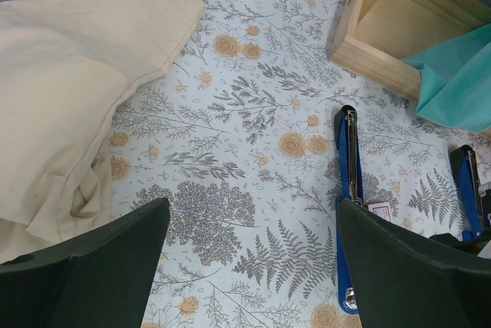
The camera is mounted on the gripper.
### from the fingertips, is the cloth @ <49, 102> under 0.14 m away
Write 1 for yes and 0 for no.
0

